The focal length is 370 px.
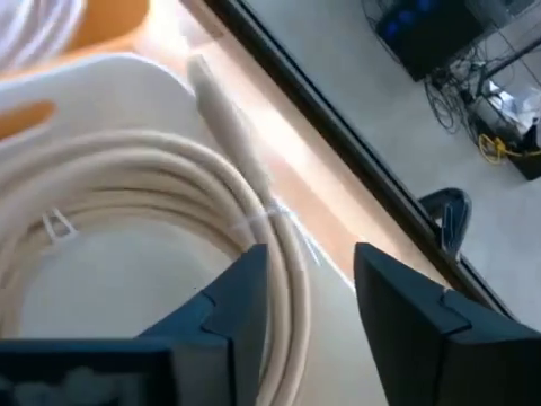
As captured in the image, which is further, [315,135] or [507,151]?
[507,151]

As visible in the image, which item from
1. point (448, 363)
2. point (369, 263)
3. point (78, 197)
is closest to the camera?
point (448, 363)

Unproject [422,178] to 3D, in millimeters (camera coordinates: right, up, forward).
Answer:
(806, 129, 1914)

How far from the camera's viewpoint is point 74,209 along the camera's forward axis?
5.42 inches

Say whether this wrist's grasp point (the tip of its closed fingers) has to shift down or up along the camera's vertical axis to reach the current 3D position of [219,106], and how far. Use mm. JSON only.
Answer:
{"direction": "up", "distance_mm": 57}

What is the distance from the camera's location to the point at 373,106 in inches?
76.73

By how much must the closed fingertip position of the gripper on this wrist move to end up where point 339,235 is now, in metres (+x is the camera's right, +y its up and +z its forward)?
(0.036, -0.006, 0.161)

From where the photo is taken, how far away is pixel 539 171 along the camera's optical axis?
2.37 m

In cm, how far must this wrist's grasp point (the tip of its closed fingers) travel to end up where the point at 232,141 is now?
6.7

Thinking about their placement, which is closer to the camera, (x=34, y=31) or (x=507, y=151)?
(x=34, y=31)

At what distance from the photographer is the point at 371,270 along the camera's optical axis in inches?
3.74

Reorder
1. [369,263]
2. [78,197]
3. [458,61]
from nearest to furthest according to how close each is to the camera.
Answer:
[369,263] < [78,197] < [458,61]

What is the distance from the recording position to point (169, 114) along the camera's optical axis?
0.15 m

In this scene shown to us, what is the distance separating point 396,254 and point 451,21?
7.106 feet

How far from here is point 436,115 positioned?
2.26 meters

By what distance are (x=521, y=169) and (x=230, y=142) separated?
2.89 m

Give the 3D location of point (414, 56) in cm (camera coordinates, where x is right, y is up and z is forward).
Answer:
(87.0, 88.3, 216.9)

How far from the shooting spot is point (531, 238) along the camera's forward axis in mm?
2264

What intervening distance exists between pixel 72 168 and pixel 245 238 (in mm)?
66

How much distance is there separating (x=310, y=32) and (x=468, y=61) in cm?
116.4

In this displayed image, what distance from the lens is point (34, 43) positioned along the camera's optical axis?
5.62 inches

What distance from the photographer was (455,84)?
236.1 cm

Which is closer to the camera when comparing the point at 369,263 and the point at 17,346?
the point at 17,346

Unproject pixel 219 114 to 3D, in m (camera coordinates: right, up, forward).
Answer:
(-0.021, 0.036, 0.151)

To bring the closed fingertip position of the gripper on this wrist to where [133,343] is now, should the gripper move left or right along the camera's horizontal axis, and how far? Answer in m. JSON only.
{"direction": "left", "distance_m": 0.029}

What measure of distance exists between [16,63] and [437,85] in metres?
2.58

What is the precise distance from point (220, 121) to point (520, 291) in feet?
7.74
